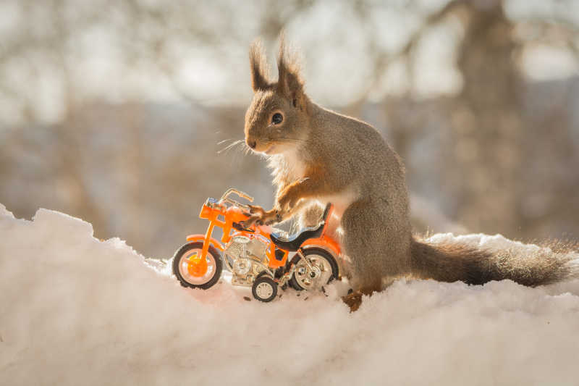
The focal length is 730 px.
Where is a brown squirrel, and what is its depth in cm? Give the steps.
Location: (357, 191)
Edge pixels: (250, 104), (540, 284)
Span in pixels = √((540 − 250)² + (284 − 104)²) = 341 px
Actual span ≈ 26.2 cm
Distance = focal length × actual span / span in pixels = 730 × 26.2 / 341 = 56.1 cm
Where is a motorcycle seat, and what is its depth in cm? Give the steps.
Location: (302, 235)
Edge pixels: (278, 246), (331, 208)
Span in pixels = √((331 − 278)² + (246 − 208)²) = 65 px
Actual span ≈ 4.7 cm
Distance = focal length × actual span / span in pixels = 730 × 4.7 / 65 = 52.8 cm
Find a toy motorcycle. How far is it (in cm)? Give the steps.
Location: (255, 252)
Edge pixels: (175, 252), (334, 259)
Span in pixels = √((334 − 175)² + (259 − 252)²) = 159 px
Actual span ≈ 11.4 cm
Distance = focal length × actual span / span in pixels = 730 × 11.4 / 159 = 52.3 cm
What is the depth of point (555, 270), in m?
0.56
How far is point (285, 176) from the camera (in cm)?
60.1
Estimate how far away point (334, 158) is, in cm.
56.2
